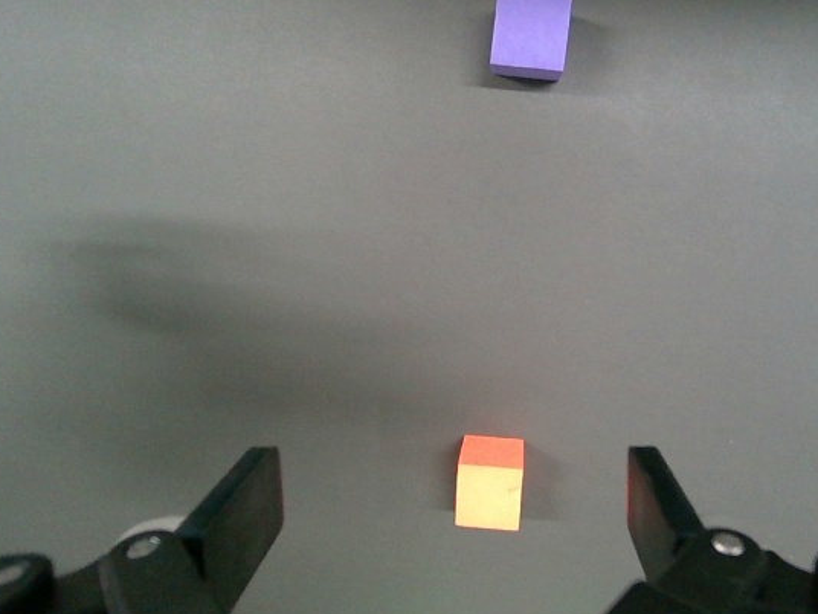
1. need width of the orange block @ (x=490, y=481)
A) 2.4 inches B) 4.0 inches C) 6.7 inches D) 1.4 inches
A)
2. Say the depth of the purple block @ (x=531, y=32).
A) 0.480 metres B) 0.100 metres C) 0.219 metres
A)
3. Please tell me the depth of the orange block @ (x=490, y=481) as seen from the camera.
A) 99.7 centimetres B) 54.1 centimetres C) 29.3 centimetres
B)
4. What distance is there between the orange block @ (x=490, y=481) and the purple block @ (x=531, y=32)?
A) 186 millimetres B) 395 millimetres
B)
